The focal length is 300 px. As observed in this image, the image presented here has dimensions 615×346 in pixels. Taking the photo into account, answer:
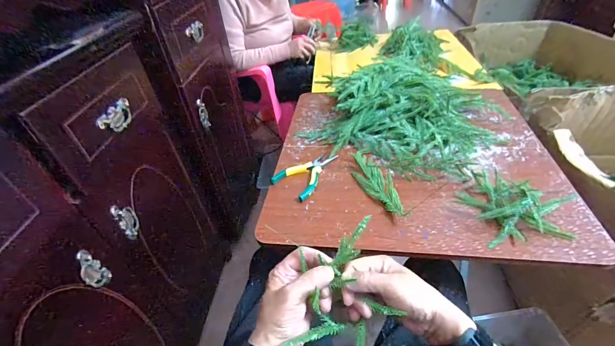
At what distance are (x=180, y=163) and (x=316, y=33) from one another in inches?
32.96

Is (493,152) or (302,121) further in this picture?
(302,121)

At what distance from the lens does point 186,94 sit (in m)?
0.756

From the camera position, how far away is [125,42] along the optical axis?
579 millimetres

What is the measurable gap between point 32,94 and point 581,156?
1.049m

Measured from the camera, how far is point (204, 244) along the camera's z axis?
34.33 inches

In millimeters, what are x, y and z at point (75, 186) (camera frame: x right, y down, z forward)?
(-379, 22, 493)

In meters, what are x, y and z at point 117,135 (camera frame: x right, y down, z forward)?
(-0.361, -0.071, 0.575)

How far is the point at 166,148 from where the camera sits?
0.718 meters

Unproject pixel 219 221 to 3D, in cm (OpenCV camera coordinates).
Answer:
(-27.6, 15.1, 94.6)

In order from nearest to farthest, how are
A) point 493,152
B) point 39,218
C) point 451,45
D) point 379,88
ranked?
point 39,218, point 493,152, point 379,88, point 451,45

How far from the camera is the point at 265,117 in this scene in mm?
1299

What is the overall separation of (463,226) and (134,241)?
0.632m

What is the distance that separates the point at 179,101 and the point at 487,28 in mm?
1342

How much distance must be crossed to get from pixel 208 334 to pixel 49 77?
2.829 feet

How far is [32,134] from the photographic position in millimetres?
429

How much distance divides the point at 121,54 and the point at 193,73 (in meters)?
0.214

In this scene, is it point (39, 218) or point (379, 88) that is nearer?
point (39, 218)

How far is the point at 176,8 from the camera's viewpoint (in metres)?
0.703

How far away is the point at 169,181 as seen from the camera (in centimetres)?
73.6

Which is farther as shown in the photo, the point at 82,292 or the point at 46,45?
the point at 82,292

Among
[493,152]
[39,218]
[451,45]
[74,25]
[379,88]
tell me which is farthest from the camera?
[451,45]

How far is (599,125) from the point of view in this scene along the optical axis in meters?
0.889
